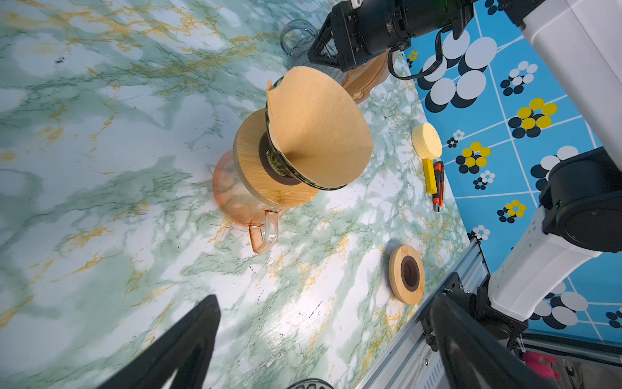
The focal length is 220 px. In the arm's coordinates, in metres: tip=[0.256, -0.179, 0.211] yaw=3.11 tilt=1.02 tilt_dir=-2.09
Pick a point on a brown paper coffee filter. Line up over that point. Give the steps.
Brown paper coffee filter: at (318, 130)
Spot straight below the gripper: (212, 287)
Error right in the picture ≈ 0.044 m
Error up in the picture ≈ 0.136 m
Picture right, in the arm's axes = (cos(yaw), sin(yaw)) = (cos(3.11), sin(3.11)) = (-1.000, 0.032)
Picture up, in the arm's axes = (-sin(yaw), cos(yaw)) = (-0.032, -1.000)
Move = error right · picture right + error up · picture up = 0.044 · (-1.000, 0.032) + 0.136 · (-0.032, -1.000) = (-0.048, -0.135) m
Goal = tip + move = (0.256, -0.179) + (-0.048, -0.135) = (0.208, -0.314) m
Distance to move = √((-0.048)² + (-0.135)²) = 0.143 m
Lined up to begin with (within 0.02 m)? 0.143 ≥ 0.02, so no
